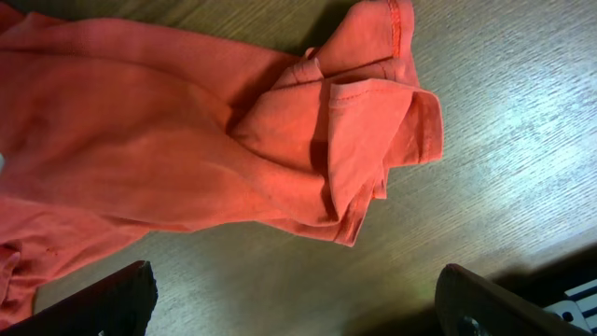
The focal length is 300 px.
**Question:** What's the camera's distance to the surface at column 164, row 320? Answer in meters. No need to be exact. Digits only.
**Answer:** 0.30

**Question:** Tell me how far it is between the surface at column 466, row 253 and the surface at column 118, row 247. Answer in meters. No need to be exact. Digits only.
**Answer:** 0.30

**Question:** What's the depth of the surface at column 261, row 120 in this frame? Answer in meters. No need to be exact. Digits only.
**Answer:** 0.21

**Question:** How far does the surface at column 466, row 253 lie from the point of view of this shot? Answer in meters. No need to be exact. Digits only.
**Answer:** 0.25

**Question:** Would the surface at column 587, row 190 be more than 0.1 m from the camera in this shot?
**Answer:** Yep

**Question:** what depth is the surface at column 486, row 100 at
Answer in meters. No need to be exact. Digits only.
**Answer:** 0.21

